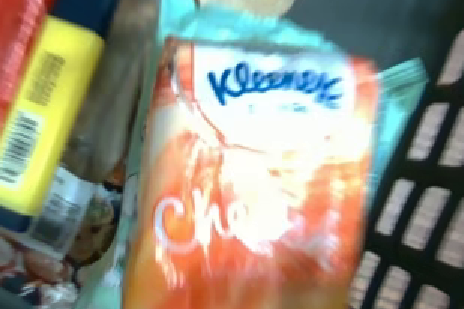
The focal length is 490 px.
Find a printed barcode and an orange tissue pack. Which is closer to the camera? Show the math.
Printed barcode: pixel (24, 132), depth: about 18.9 cm
Orange tissue pack: pixel (257, 152), depth: about 10.7 cm
Depths: 10.7 < 18.9
Answer: orange tissue pack
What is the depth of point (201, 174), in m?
0.107
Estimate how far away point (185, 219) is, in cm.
10.7
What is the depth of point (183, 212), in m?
0.107
